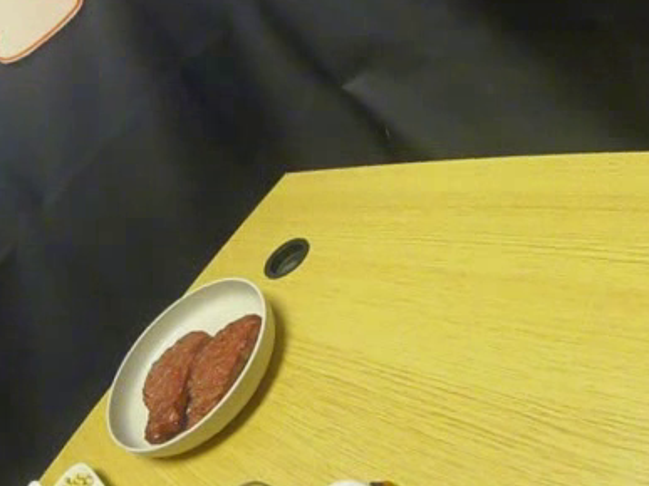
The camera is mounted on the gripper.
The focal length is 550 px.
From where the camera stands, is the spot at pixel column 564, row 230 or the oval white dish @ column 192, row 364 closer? the spot at pixel column 564, row 230
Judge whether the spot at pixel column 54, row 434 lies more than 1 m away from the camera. no
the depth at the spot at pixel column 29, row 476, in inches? around 23.4 in
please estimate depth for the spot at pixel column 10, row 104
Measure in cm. around 62.3 cm
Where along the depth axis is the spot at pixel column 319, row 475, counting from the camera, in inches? around 11.9 in
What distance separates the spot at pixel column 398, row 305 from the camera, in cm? around 38.5 cm
